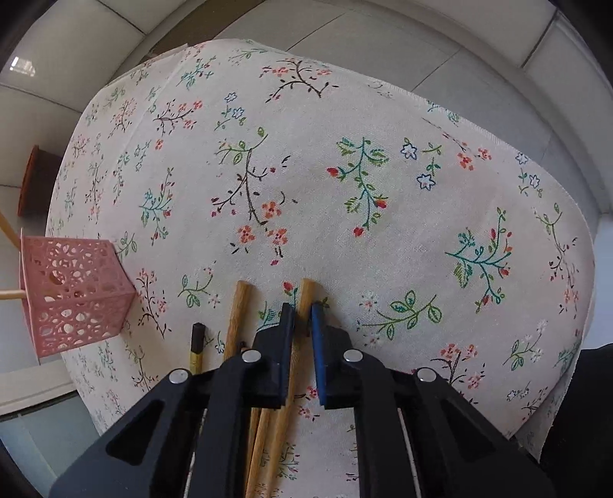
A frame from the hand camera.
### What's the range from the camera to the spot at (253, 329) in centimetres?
13 centimeters.

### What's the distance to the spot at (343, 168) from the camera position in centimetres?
12 centimeters.

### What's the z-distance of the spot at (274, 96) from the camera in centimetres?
13 centimeters.

